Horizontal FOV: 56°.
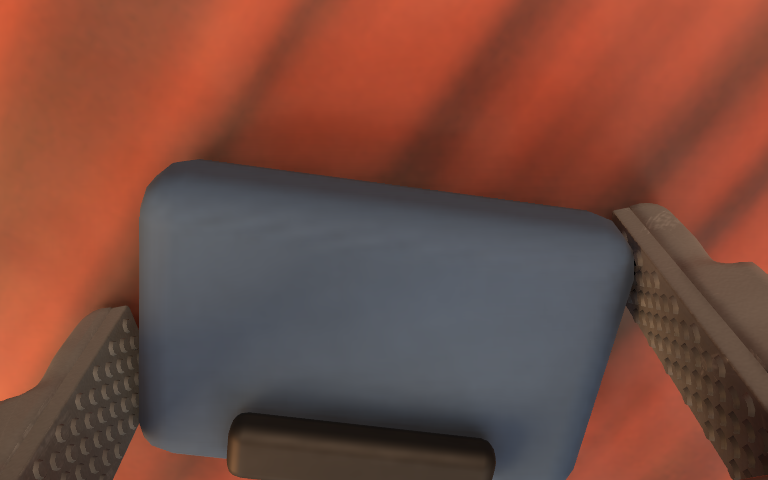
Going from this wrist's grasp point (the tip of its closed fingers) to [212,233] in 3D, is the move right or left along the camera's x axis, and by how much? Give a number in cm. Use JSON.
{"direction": "left", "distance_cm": 2.7}

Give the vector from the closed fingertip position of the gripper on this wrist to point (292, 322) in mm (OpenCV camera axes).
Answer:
(-14, 2, -23)

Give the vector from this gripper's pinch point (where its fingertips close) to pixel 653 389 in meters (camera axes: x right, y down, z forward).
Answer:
(0.062, 0.021, 0.010)

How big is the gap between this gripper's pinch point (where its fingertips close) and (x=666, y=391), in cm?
7.0

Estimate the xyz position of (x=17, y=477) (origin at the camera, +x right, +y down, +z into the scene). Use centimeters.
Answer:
(-5.3, 3.5, 10.6)

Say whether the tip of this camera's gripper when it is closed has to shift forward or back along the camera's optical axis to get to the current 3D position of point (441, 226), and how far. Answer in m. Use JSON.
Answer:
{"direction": "back", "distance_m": 0.027}

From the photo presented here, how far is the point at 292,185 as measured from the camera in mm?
127

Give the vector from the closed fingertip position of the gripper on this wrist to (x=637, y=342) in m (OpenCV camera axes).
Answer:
(0.057, 0.010, 0.005)

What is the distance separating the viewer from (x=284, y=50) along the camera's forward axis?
13.1 centimetres

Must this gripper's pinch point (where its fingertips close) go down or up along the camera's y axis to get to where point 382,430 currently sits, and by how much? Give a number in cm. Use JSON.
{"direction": "down", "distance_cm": 2.3}

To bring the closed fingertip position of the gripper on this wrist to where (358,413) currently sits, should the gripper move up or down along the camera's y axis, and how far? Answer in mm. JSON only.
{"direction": "down", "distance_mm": 20}

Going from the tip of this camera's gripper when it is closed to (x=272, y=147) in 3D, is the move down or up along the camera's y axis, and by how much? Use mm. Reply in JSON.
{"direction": "up", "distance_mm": 30}

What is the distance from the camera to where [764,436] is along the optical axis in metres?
0.087

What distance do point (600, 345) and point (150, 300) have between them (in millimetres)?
81

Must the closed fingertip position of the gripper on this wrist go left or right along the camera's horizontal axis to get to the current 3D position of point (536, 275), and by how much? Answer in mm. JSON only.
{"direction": "right", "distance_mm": 29}

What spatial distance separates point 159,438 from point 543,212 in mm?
85

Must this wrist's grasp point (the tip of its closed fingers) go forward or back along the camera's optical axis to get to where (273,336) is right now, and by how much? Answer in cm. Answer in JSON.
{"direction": "back", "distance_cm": 2.2}

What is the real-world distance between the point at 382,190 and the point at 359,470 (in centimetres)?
5.1

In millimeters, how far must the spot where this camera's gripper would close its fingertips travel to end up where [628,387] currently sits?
61

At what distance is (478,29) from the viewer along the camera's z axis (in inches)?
5.11
